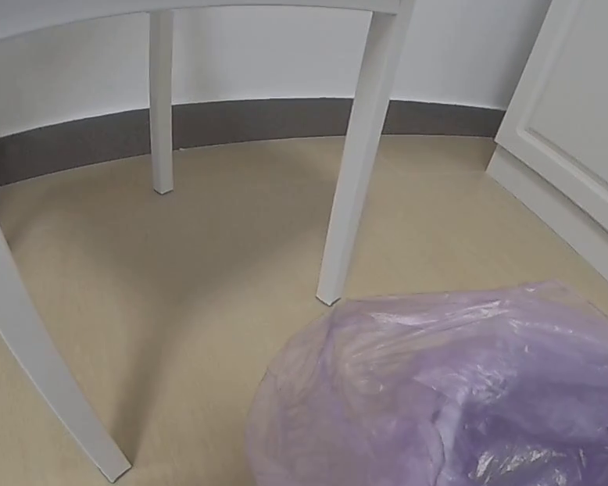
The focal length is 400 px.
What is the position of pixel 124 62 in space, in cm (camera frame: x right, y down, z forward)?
(-32.1, -33.4, 71.0)

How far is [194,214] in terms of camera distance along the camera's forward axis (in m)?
0.67

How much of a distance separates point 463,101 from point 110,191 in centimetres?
91.0

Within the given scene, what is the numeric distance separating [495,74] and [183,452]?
118.4 centimetres

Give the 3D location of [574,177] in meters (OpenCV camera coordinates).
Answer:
(0.541, -0.162, 0.739)

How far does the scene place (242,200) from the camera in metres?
0.72

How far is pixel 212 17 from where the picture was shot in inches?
28.87

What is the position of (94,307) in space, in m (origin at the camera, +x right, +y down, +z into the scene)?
(-0.270, 0.070, 0.492)

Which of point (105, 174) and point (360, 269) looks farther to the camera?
point (105, 174)

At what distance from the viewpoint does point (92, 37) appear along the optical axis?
0.66 metres

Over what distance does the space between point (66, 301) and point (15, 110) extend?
0.41m

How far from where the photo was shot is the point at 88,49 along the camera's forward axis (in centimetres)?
66.4

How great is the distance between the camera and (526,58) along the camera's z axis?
3.498 feet

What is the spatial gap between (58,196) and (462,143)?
0.99 metres

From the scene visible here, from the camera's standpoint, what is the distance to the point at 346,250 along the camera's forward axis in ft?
1.62

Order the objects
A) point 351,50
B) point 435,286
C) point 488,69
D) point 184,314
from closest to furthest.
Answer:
point 184,314 < point 435,286 < point 351,50 < point 488,69

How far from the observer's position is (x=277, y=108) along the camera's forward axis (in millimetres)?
893

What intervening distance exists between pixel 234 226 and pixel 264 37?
0.41 meters

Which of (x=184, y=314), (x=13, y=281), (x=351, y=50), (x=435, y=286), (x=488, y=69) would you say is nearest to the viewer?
(x=13, y=281)

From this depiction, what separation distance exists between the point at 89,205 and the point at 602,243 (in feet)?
3.15

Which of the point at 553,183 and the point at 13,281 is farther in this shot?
the point at 553,183

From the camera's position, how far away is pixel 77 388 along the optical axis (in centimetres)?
24.9

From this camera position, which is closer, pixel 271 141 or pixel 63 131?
pixel 63 131
